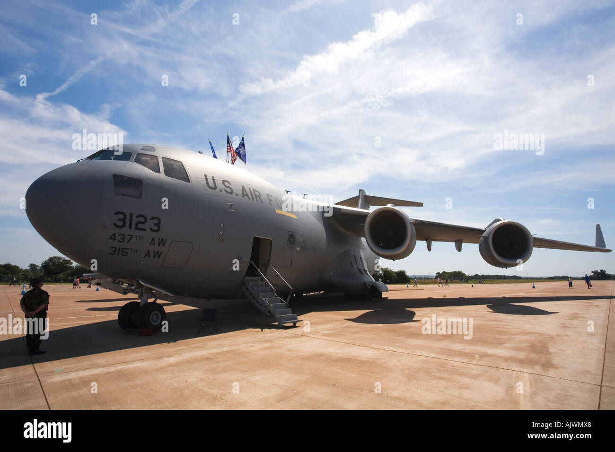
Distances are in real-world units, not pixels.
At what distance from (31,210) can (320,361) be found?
6375mm

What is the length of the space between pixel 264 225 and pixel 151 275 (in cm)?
371

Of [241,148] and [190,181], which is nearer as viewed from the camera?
[190,181]

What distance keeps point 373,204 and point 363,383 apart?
64.4 ft

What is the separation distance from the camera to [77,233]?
6727 mm

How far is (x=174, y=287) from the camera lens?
8703 millimetres

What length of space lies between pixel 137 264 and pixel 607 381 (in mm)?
8677

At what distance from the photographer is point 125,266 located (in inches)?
296

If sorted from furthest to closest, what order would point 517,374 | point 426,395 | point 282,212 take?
point 282,212
point 517,374
point 426,395

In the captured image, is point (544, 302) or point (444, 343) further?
point (544, 302)

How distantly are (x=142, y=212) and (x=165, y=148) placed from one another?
2.36m

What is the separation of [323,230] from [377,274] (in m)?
11.7

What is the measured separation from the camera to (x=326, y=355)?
6.06 m

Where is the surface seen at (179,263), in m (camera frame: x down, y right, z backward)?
(0.94, -3.22, -8.37)

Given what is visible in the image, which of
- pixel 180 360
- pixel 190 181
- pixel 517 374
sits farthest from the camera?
pixel 190 181

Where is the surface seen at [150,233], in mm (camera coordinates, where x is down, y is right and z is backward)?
(179, -3605, -7633)

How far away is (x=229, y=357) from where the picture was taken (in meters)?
5.91

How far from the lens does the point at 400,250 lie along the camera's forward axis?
11859mm

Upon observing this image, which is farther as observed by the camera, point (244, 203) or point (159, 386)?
point (244, 203)

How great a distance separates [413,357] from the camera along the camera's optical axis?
5.84 metres

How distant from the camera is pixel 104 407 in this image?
11.9ft
